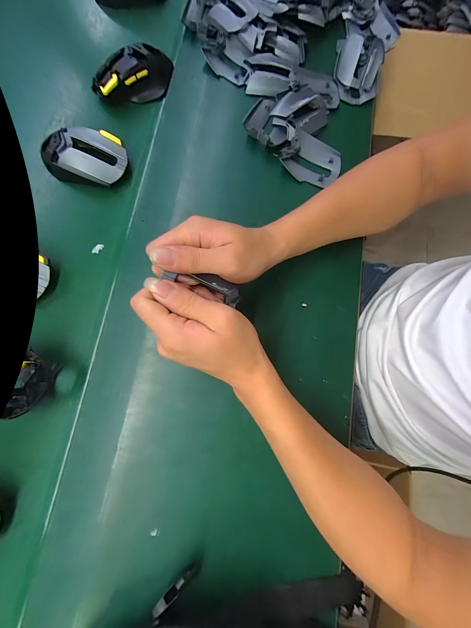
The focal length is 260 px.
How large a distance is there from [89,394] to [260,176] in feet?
1.151

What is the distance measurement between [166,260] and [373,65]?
43.5 cm

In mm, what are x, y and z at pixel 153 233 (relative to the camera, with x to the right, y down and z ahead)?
(-104, -102, 326)

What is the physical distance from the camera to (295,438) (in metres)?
0.216

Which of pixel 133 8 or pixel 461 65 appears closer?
pixel 133 8

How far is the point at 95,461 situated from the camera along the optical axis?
0.274 metres

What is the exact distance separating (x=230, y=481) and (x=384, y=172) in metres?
0.377

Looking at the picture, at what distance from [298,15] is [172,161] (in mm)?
290

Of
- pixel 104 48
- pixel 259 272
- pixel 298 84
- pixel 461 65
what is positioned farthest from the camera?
pixel 104 48

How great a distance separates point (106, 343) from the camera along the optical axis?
0.304 meters

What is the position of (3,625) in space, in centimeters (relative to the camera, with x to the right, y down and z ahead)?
(-22.6, 30.3, 25.2)

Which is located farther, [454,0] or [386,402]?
[454,0]

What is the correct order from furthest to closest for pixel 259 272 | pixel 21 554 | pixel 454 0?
pixel 454 0 > pixel 21 554 > pixel 259 272

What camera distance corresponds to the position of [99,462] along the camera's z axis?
0.274m

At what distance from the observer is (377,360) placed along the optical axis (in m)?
0.349

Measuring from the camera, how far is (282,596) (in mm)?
252

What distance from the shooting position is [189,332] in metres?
0.194

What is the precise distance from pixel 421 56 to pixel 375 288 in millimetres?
410

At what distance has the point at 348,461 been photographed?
0.793 ft

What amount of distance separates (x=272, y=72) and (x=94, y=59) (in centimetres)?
135.1

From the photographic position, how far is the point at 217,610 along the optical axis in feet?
0.790

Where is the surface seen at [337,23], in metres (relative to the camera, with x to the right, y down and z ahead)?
(0.157, -0.445, 0.395)

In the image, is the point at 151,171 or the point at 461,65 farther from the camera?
the point at 461,65
